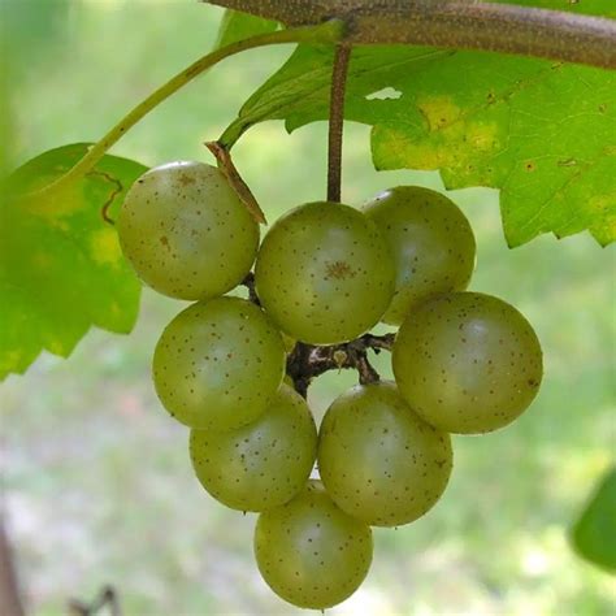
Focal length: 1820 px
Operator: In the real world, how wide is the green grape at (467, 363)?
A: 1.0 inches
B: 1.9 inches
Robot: A
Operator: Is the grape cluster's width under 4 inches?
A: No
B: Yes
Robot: B
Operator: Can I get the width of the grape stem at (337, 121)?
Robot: 0.1 inches
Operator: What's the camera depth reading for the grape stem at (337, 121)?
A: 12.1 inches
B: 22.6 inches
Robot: A
